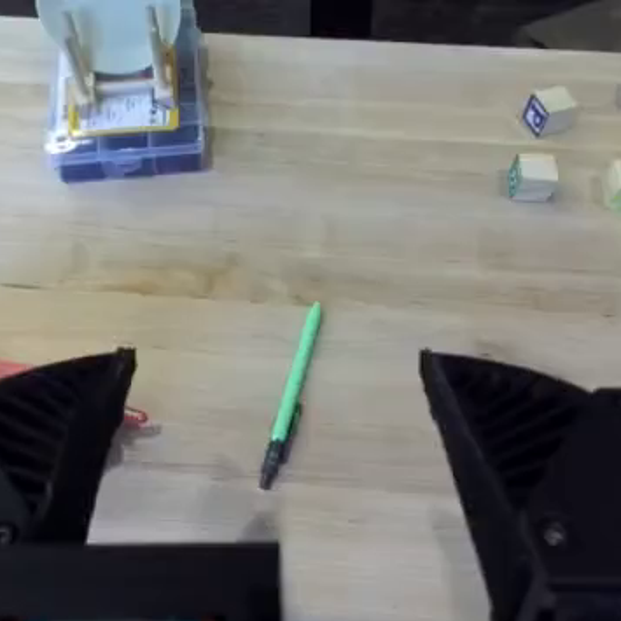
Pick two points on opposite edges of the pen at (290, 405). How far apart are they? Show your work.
Actual size ~ 14.0 cm
Endpoints: (266, 488), (320, 307)
Size in the image = sqrt((320 - 266)**2 + (488 - 307)**2) = 189 px
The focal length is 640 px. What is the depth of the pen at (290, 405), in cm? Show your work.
Depth = focal length * actual size / size in the image = 640 * 14.0 / 189 = 47.4 cm
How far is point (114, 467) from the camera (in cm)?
43.9
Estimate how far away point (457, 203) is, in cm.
54.8
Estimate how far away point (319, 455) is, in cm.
44.1
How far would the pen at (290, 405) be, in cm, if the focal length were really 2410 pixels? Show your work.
Depth = focal length * actual size / size in the image = 2410 * 14.0 / 189 = 178.5 cm
